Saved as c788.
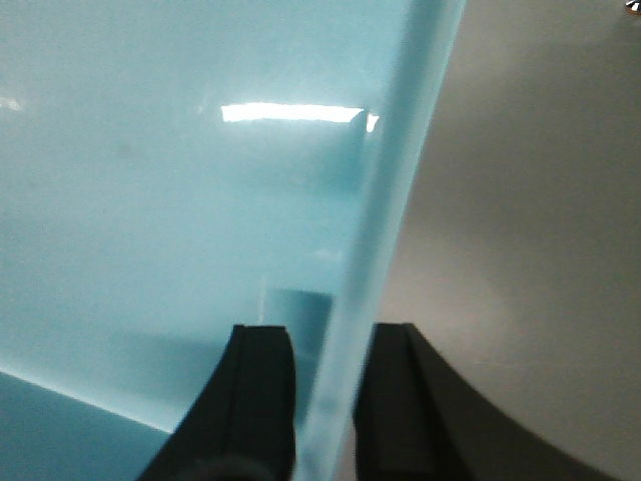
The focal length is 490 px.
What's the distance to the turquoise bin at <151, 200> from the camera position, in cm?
18.7 centimetres
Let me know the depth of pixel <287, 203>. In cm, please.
18.4 centimetres
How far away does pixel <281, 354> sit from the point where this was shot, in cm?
9.7 centimetres
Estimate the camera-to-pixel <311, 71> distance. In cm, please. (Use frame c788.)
18.0 centimetres
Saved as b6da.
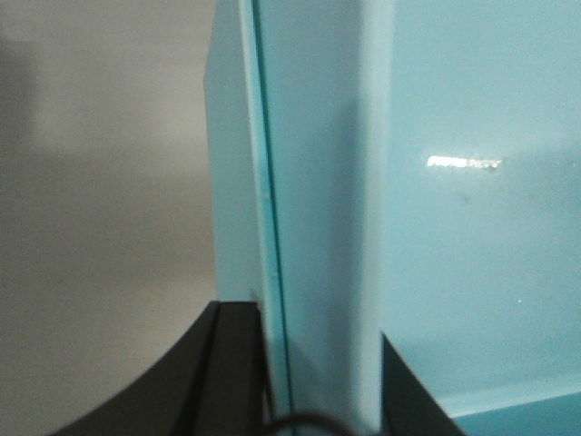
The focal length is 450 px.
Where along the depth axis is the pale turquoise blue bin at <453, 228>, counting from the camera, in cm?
17.2 centimetres
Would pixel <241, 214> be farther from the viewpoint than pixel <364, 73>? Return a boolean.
true
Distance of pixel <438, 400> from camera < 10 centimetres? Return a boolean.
false
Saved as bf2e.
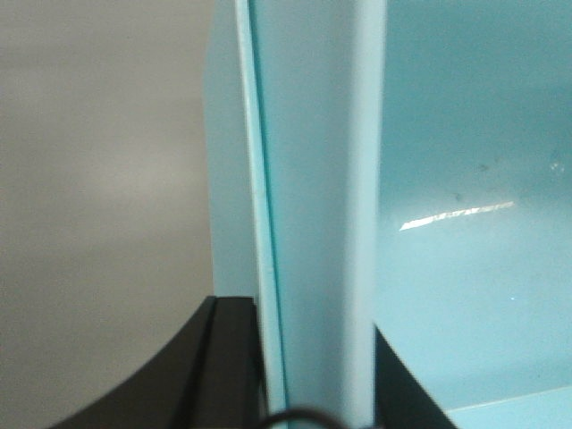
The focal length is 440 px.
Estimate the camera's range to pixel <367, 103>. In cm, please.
6.3 centimetres
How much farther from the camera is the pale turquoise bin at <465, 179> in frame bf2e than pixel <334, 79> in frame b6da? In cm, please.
13.5 centimetres
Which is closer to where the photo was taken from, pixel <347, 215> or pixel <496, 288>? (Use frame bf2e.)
pixel <347, 215>
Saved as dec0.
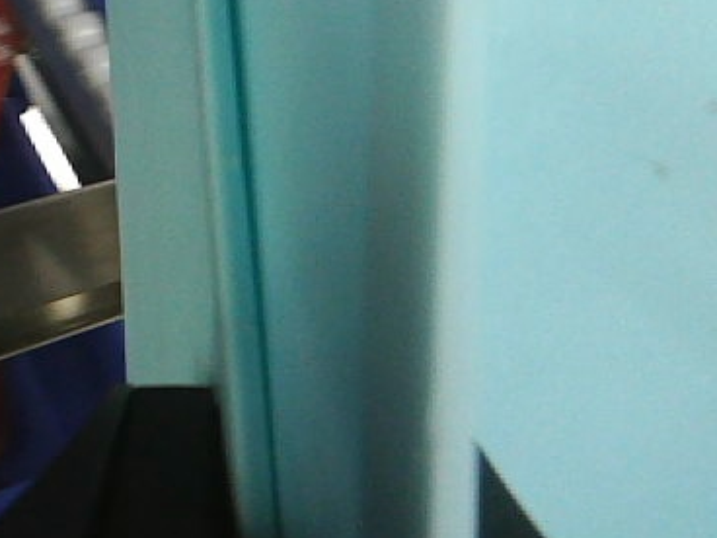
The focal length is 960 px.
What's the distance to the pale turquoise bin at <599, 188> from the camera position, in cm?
17.5 centimetres
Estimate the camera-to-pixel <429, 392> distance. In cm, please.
7.1 centimetres
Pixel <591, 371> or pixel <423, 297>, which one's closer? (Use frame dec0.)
pixel <423, 297>
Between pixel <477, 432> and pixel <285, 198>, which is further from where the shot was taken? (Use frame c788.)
pixel <285, 198>
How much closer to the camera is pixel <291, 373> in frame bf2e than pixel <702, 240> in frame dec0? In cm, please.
10.6 centimetres
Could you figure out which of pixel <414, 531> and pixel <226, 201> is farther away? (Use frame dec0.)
pixel <226, 201>
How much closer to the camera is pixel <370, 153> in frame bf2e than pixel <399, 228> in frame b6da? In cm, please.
10.0 centimetres
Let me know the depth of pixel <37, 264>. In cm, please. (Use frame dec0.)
45.1 centimetres
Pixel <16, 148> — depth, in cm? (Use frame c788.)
19.1 centimetres
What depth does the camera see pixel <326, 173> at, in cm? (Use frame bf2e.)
7.5 centimetres
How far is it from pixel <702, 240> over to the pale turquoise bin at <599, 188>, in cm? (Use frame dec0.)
3.2 centimetres
